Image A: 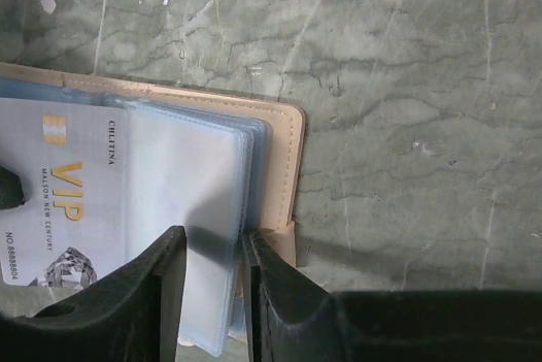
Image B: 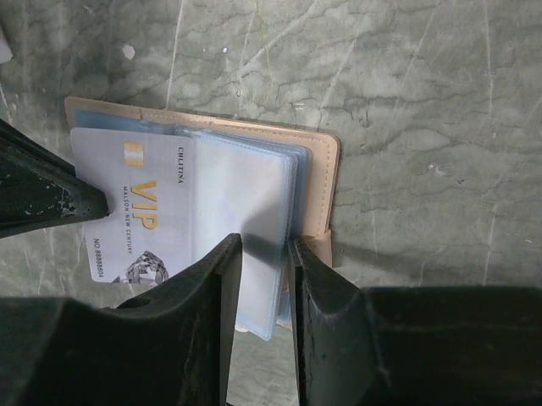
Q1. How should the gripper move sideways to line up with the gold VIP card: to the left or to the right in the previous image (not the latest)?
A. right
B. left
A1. B

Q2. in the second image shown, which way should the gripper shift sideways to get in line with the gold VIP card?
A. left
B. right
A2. A

